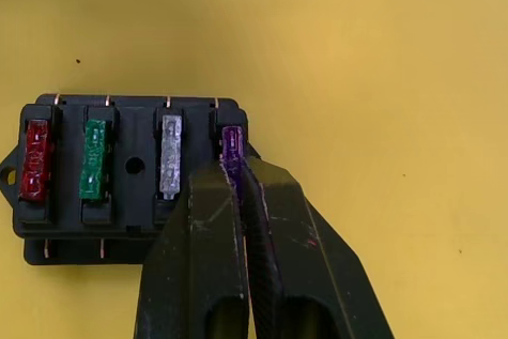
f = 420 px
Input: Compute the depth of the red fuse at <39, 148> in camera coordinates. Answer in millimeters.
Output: Roughly 117 mm
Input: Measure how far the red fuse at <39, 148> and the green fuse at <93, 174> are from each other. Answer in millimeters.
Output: Roughly 17 mm
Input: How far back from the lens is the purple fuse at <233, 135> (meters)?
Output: Roughly 0.113 m
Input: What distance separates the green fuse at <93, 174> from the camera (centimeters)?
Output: Roughly 11.5 cm
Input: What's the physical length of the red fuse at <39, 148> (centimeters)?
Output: Roughly 2.3 cm
